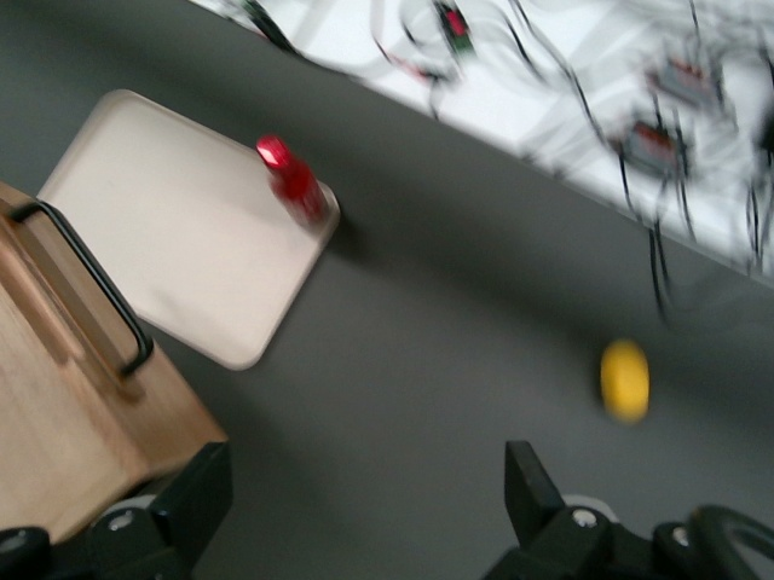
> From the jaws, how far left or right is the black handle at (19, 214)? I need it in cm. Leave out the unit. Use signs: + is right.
-28.4
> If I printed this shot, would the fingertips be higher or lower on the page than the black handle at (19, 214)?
lower
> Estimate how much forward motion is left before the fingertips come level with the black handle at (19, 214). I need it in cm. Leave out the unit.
21.8
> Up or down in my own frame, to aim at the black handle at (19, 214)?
up
